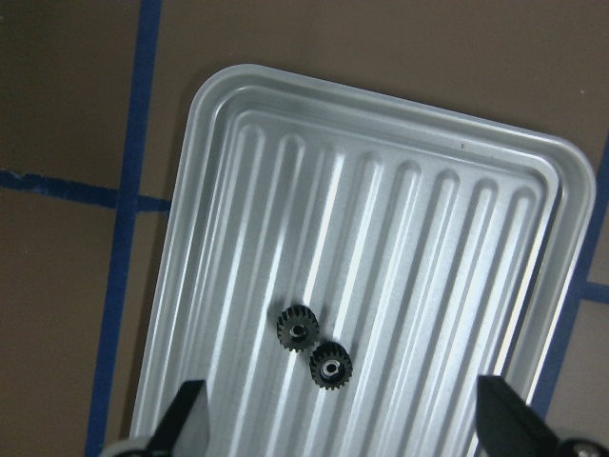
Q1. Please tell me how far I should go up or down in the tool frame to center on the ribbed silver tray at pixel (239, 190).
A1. up by 7 cm

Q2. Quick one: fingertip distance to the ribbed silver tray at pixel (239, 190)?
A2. approx 11 cm

